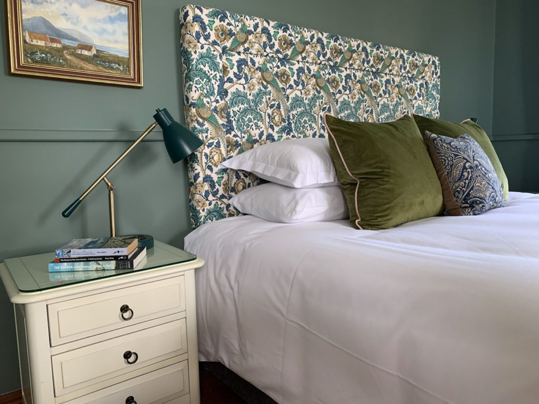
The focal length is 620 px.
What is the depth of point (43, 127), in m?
2.266
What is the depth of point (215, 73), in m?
2.570
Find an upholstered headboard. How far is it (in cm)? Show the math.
Position in the image: (281, 91)
Opposite edges: (186, 112), (436, 59)
Apparent span = sqrt((436 - 186)^2 + (112 - 59)^2) = 256 px
Real span: about 113.9 cm
Depth = focal length * real span / apparent span = 620 * 113.9 / 256 = 275.9 cm
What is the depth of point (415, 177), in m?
2.321
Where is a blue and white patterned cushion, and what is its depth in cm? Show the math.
Position in the image: (464, 174)
Opposite edges: (427, 131), (487, 210)
Apparent span = sqrt((487 - 427)^2 + (210 - 131)^2) = 99 px
Real span: about 39.2 cm
Depth = focal length * real span / apparent span = 620 * 39.2 / 99 = 245.5 cm
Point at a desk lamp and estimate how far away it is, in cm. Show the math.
Position in the image: (176, 153)
Opposite edges: (67, 217), (182, 125)
Apparent span = sqrt((182 - 67)^2 + (217 - 125)^2) = 147 px
Real span: about 53.2 cm
Depth = focal length * real span / apparent span = 620 * 53.2 / 147 = 224.4 cm
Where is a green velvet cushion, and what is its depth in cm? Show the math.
Position in the image: (384, 172)
Opposite edges: (327, 114), (422, 218)
Apparent span = sqrt((422 - 327)^2 + (218 - 114)^2) = 141 px
Real span: about 52.5 cm
Depth = focal length * real span / apparent span = 620 * 52.5 / 141 = 230.9 cm
